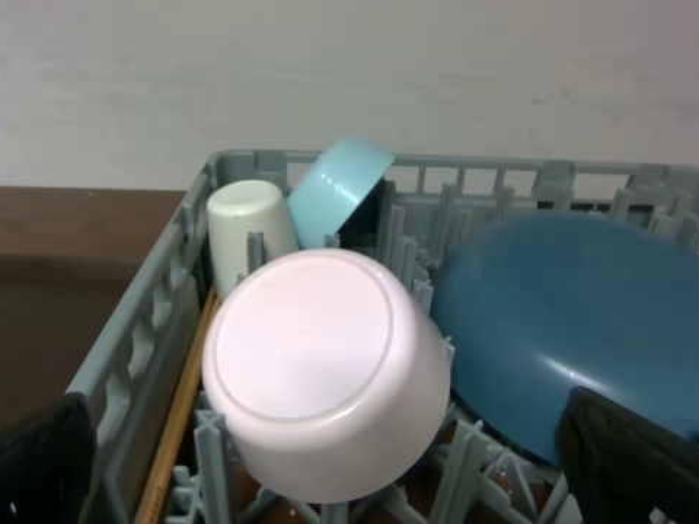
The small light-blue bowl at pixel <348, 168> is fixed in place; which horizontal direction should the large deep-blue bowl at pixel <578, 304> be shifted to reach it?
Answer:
left
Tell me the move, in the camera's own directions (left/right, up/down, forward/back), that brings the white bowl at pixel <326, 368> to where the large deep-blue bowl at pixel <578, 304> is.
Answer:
right 14.2 centimetres; up 1.7 centimetres; forward 8.1 centimetres
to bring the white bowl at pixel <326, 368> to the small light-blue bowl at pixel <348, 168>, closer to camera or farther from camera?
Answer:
farther
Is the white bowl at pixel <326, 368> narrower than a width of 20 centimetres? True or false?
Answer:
true
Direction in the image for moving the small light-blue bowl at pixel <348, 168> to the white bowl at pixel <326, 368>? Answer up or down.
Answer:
down
